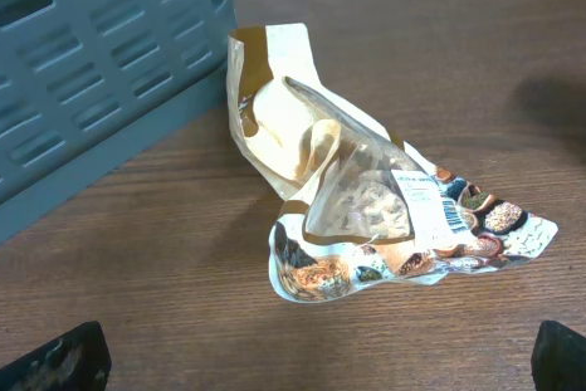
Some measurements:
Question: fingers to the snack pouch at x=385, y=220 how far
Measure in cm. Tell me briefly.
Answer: Around 8.6 centimeters, I'd say.

